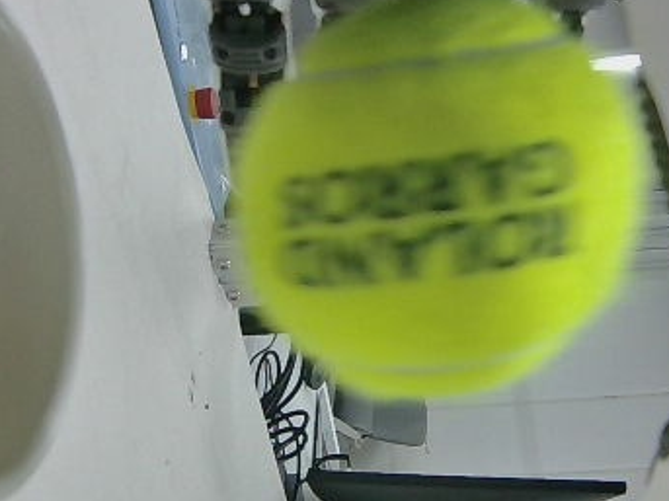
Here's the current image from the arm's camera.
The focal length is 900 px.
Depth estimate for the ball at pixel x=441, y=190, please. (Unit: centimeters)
9.9 centimeters from the camera.
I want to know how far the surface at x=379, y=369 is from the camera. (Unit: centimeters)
The camera is 11.4 centimeters from the surface at x=379, y=369.
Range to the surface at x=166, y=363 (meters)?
It's roughly 0.553 meters from the lens.
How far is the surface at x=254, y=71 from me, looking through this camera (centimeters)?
It's 16.0 centimeters away.
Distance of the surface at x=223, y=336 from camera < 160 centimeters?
yep
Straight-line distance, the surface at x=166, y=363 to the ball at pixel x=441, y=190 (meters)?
Just about 0.474 meters.
